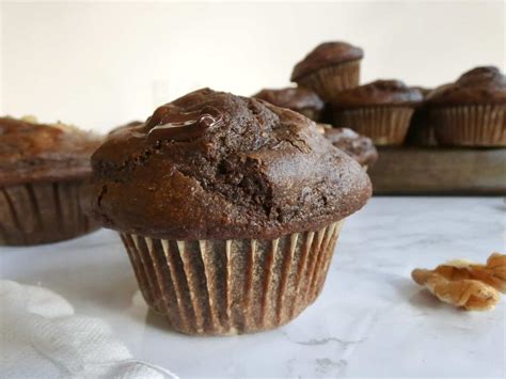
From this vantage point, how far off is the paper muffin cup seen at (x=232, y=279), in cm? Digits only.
21.7
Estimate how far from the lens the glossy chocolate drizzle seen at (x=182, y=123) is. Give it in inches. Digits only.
8.4
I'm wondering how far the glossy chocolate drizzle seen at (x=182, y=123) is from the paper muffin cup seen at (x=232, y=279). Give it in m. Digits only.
0.049
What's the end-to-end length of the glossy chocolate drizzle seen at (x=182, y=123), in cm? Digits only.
2.2
